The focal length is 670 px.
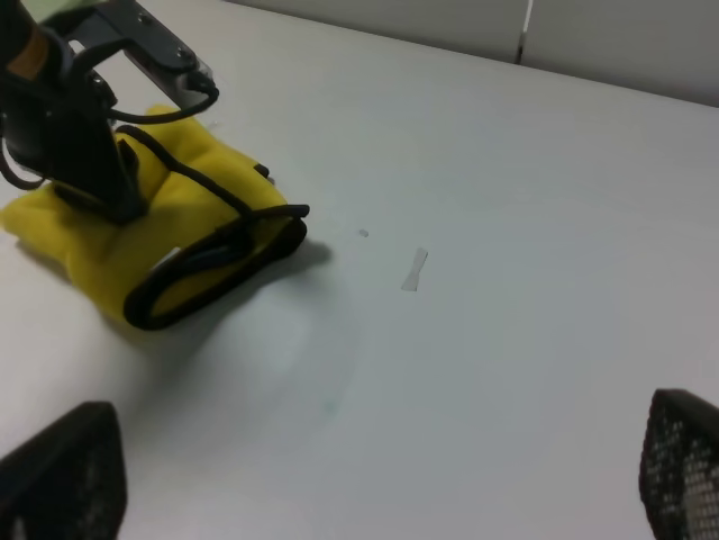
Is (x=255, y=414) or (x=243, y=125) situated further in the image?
(x=243, y=125)

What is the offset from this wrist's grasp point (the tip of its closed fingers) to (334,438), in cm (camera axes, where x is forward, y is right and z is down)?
(27.5, -1.8, 6.5)

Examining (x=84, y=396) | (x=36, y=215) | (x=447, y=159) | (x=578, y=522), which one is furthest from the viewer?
(x=447, y=159)

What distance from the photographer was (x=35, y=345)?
1.430ft

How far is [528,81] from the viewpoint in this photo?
0.634 metres

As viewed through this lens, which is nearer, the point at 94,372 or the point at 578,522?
the point at 578,522

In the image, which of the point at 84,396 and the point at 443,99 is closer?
the point at 84,396

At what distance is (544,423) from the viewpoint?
1.319 feet

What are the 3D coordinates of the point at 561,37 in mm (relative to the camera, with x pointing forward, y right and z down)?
(619, 185, -214)

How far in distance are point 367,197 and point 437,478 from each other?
0.233 meters

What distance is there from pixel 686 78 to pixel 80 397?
557mm

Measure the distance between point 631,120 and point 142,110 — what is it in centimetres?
42.8

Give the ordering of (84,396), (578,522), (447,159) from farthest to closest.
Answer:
(447,159)
(84,396)
(578,522)

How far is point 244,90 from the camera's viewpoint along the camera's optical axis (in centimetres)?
62.3

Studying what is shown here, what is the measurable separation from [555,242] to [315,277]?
179 mm

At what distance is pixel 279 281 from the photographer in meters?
0.473

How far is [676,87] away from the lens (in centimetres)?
61.7

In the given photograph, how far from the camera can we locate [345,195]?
53.2 cm

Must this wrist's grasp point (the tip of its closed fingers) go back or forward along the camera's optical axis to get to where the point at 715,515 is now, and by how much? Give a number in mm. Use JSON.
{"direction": "back", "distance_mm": 20}

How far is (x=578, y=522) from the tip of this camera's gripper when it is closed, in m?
0.287

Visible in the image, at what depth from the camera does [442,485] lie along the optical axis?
376 millimetres

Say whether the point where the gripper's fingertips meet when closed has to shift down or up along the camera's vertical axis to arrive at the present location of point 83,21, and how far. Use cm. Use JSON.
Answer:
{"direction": "up", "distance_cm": 16.4}

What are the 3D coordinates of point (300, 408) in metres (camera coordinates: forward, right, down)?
(0.407, -0.034, 0.081)

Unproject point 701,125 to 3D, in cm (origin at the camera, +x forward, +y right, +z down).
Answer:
(59.1, 29.8, -12.9)

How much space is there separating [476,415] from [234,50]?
44.5 cm

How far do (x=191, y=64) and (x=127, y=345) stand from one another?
18.2cm

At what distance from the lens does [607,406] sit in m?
0.410
